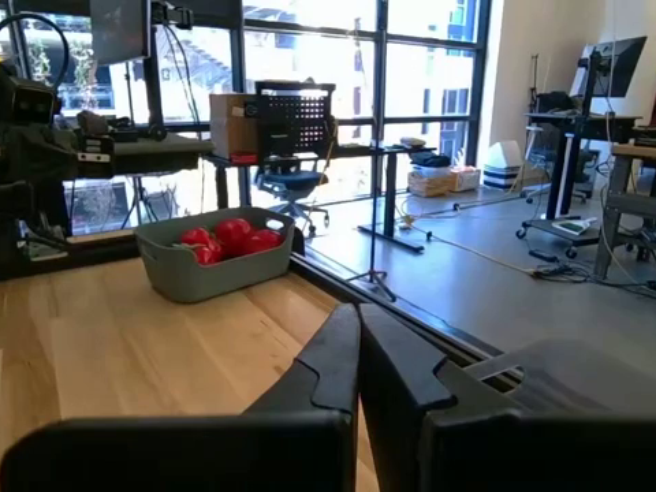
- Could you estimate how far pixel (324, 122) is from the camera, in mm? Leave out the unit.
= 2604
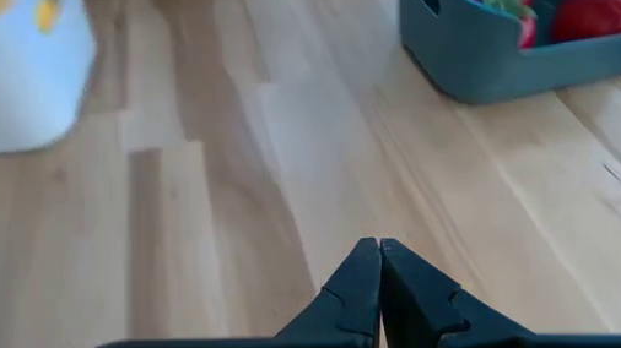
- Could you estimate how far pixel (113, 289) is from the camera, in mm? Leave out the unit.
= 198
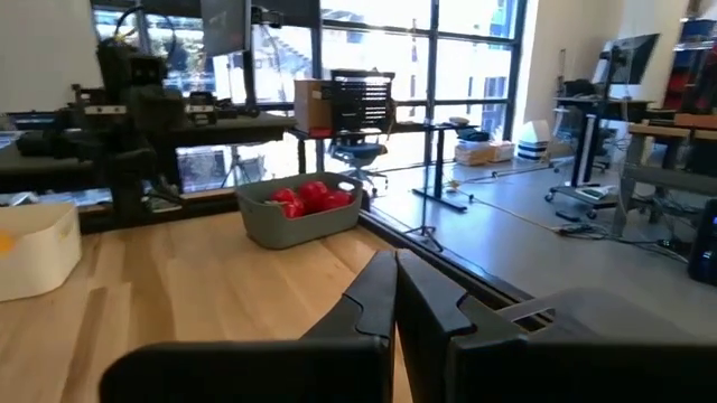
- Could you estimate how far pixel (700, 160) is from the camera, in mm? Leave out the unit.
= 2399
